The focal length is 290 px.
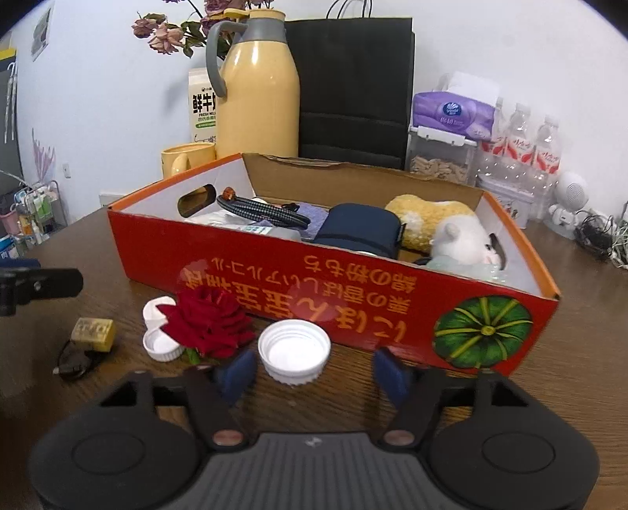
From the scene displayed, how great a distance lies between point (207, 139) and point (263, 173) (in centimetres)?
24.0

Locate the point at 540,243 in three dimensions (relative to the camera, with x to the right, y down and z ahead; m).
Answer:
(0.368, -0.065, 0.369)

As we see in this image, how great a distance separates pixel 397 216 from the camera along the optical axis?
0.855ft

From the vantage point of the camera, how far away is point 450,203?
26.4 centimetres

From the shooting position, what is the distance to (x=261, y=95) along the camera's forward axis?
14.04 inches

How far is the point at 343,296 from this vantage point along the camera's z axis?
0.525 feet

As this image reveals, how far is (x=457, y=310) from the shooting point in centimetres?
14.1

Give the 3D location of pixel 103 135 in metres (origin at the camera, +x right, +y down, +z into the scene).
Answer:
(-0.849, -0.596, 0.825)

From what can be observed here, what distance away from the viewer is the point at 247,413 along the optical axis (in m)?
0.14

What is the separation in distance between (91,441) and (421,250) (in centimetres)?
29.7

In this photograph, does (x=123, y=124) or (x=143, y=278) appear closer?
(x=143, y=278)

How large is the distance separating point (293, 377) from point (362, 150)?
438 millimetres

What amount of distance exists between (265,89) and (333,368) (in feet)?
1.28

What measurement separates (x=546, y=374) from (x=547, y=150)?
47.1 centimetres

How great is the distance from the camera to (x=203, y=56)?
1.842 ft

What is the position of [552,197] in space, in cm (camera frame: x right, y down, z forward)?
(47.7, -17.3, 42.1)

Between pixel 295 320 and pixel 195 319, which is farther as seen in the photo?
pixel 295 320

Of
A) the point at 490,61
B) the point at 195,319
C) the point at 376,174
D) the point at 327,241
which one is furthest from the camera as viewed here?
the point at 490,61

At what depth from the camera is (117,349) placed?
6.56 inches

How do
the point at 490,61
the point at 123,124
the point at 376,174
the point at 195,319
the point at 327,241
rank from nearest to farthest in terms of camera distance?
the point at 195,319, the point at 327,241, the point at 376,174, the point at 490,61, the point at 123,124

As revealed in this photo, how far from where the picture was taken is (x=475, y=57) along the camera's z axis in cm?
37.1

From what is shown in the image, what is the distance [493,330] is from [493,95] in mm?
459

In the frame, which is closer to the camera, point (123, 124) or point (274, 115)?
point (274, 115)
